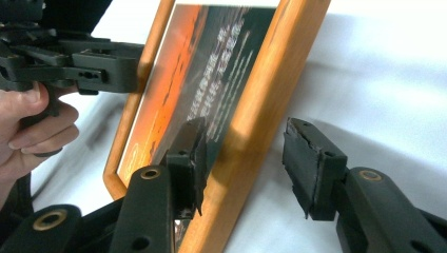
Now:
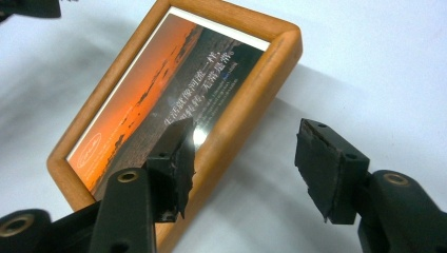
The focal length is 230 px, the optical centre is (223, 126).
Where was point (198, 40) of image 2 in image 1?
[206, 21]
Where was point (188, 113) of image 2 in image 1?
[207, 105]
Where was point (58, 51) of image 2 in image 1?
hidden
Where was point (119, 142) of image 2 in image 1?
[152, 150]
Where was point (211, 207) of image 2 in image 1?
[257, 206]
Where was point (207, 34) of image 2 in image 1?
[213, 11]
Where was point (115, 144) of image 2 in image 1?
[149, 152]
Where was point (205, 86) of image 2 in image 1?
[219, 71]
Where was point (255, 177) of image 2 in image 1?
hidden
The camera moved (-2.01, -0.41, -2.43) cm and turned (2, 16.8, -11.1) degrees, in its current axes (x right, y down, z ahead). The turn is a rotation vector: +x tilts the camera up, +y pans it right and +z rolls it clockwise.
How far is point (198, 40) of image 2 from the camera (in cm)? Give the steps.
Same point in image 1: (206, 21)
Lens distortion: small
Without the rotation = (206, 21) rotated by (-2, -16.8, 11.1) degrees = (157, 17)
Parallax in x = 157 - 198 = -41 px
Pixels from centre = 157 - 223 = -66 px
Depth = (focal length * move right - pixels from centre * move ahead) / parallax = (230 * (-2.01) - (-66) * (-2.43)) / (-41) = (-462.3 - 160.38) / (-41) = -622.68 / (-41) = 15.2 cm
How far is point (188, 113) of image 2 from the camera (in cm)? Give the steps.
Same point in image 1: (207, 105)
Lens distortion: small
Without the rotation = (207, 105) rotated by (-2, -16.8, 11.1) degrees = (140, 102)
Parallax in x = 140 - 188 = -48 px
Pixels from centre = 140 - 223 = -83 px
Depth = (focal length * move right - pixels from centre * move ahead) / parallax = (230 * (-2.01) - (-83) * (-2.43)) / (-48) = (-462.3 - 201.69) / (-48) = -663.99 / (-48) = 13.8 cm
